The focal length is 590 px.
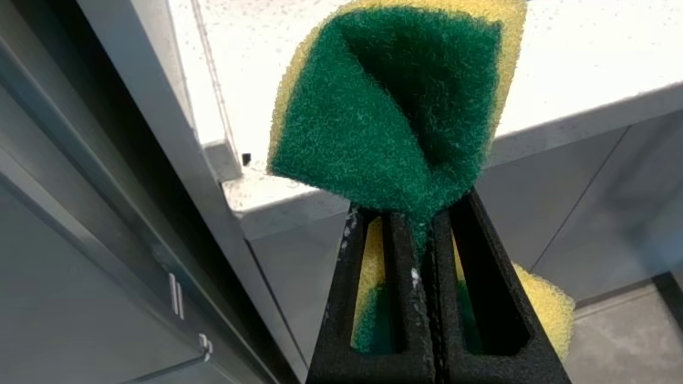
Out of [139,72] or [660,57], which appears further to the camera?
[660,57]

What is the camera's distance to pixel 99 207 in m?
0.289

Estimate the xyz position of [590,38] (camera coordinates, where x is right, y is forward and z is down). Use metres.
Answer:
(0.171, 0.401, -0.106)

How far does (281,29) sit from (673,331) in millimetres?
992

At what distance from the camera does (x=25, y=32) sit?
22.1 cm

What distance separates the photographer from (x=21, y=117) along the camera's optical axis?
233 millimetres

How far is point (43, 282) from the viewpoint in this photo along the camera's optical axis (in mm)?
294

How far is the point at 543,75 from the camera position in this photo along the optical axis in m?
0.387

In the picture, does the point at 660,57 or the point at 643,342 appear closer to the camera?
the point at 660,57

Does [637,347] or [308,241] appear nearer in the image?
[308,241]

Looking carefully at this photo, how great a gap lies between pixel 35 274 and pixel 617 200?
0.547 m

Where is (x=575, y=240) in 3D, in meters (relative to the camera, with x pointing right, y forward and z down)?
(0.283, 0.704, 0.058)

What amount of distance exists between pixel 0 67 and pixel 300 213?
7.38 inches

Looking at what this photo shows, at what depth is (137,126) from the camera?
1.009ft

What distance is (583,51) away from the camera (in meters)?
0.396

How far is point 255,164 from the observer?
0.354 m

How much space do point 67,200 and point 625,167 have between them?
474mm
